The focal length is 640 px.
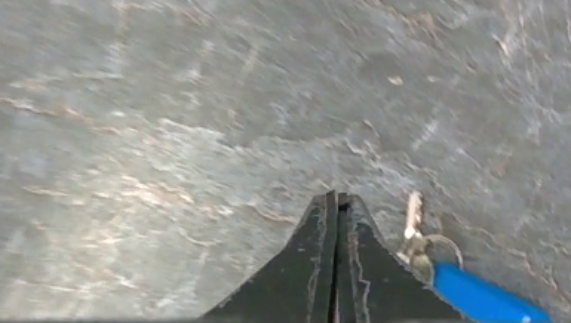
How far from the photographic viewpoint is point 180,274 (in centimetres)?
20.7

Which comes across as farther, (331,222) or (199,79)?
(199,79)

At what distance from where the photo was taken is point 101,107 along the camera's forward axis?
0.215 m

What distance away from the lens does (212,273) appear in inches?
8.12

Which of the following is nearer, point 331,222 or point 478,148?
point 331,222

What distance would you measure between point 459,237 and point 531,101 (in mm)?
51

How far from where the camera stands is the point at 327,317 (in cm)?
8.1

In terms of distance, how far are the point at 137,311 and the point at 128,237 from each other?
0.076 feet

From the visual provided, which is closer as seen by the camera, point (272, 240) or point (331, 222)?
point (331, 222)

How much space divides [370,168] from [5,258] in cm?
11.9

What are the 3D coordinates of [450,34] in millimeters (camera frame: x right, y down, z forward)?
(55, -42, 208)

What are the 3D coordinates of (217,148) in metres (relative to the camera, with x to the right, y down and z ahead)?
(-0.021, -0.004, 0.210)

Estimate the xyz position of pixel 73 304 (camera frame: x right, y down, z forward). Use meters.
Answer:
(-0.066, 0.044, 0.209)

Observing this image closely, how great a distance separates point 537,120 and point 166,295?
131 millimetres

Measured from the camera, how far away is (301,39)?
0.696 feet

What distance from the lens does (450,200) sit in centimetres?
20.3

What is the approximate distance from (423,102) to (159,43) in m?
0.089

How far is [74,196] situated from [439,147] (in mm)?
118

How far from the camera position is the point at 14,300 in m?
0.210

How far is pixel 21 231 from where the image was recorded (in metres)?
0.213

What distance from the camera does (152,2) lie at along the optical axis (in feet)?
0.714
